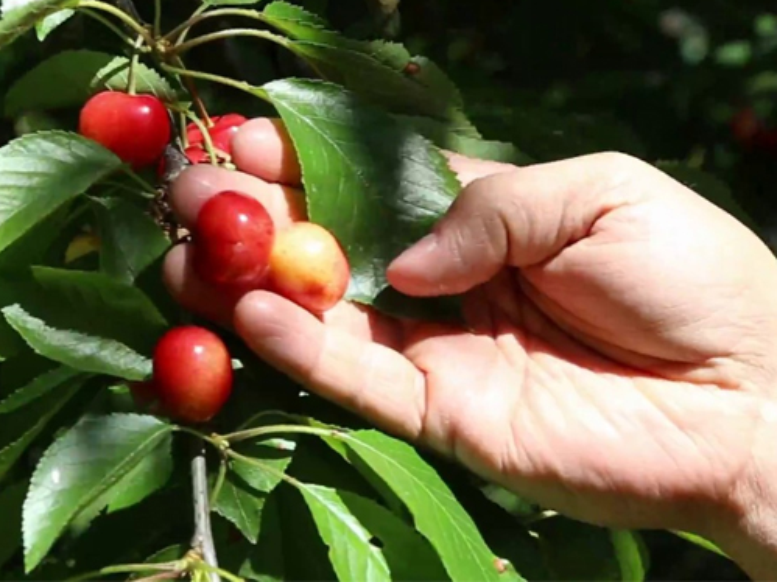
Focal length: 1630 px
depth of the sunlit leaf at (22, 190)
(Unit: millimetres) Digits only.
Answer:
385
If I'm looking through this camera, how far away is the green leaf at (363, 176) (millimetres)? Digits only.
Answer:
419
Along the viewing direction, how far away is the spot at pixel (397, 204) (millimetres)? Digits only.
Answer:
421
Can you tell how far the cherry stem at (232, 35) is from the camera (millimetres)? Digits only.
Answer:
437
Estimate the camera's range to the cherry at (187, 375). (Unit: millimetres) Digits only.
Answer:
391
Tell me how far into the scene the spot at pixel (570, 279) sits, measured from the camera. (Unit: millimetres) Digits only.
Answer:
452
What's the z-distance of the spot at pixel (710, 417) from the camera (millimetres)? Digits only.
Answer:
463
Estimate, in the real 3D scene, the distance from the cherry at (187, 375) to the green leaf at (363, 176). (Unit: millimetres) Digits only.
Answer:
71
